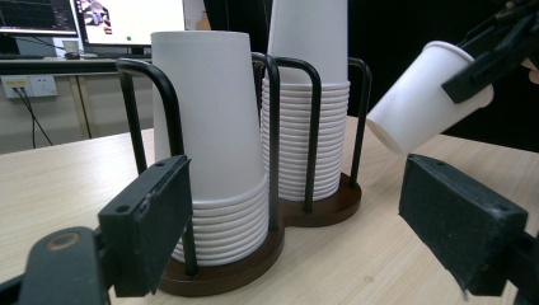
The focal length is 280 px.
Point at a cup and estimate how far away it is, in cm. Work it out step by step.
Pixel: (416, 111)
Edge pixels: (405, 71), (445, 128)
Size in the image = √((445 - 405)² + (128 - 71)²) = 70 px
Real size ≈ 6.4 cm
Depth = focal length × real size / size in the image = 280 × 6.4 / 70 = 25.6 cm
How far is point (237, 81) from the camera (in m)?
0.148
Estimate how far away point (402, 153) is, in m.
0.261
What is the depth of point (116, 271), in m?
0.063
